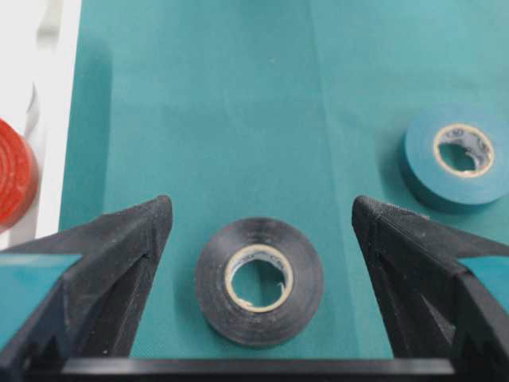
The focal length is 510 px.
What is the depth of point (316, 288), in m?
0.273
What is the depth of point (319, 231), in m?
0.305
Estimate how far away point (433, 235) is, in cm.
11.7
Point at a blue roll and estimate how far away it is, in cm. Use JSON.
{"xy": [448, 189], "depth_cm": 29.8}
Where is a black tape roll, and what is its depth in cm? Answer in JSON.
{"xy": [266, 239], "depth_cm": 28.5}
